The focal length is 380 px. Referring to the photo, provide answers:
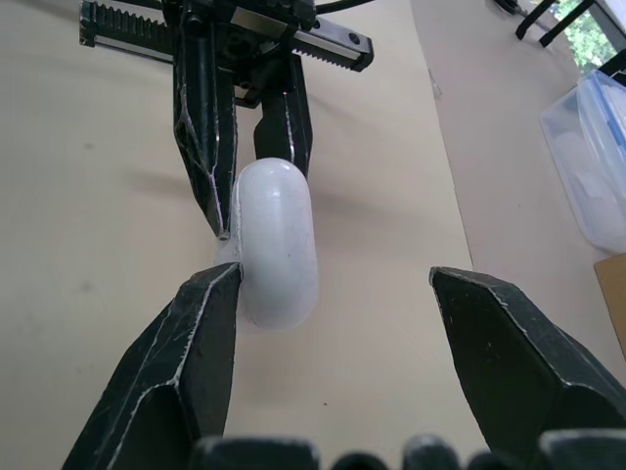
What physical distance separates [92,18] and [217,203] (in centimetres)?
7.8

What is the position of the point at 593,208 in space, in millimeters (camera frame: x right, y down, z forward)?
(282, -29, 385)

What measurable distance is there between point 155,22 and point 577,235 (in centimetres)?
43.3

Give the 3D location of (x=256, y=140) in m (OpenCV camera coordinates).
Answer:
(-0.025, -0.041, 0.163)

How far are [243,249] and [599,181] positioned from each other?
1.349 feet

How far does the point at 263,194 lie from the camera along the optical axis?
0.112 m

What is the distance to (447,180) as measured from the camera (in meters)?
0.328

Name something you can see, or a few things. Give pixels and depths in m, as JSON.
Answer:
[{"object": "case", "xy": [279, 240], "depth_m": 0.108}]

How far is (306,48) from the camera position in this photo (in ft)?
0.486

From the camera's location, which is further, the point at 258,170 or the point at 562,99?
the point at 562,99

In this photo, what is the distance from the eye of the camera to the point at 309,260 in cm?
11.3

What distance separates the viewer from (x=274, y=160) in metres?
0.122

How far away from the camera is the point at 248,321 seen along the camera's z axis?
113mm

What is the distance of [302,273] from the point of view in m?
0.110

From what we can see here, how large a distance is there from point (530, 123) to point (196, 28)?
453 millimetres

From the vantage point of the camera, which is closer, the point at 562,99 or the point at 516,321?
the point at 516,321

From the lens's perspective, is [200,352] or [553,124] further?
[553,124]

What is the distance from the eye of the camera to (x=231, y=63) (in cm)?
14.6
